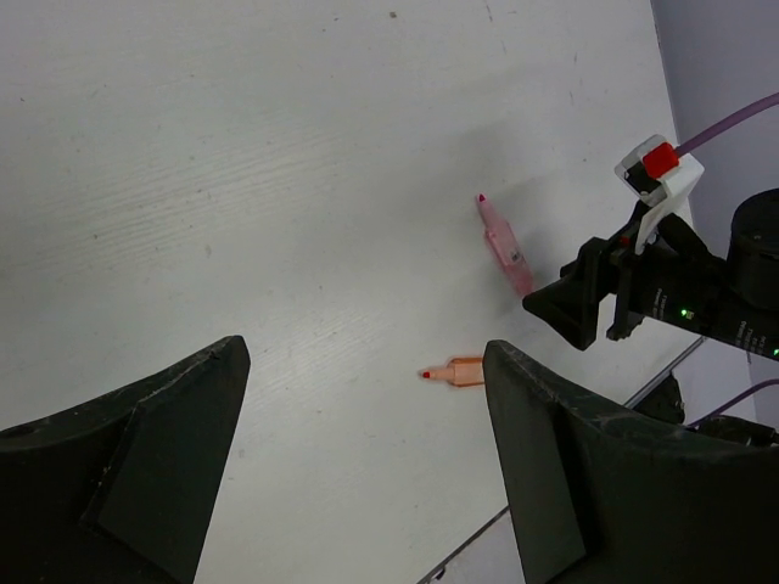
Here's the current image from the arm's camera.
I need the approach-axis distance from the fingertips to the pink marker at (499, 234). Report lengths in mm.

258

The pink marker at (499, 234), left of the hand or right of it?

right

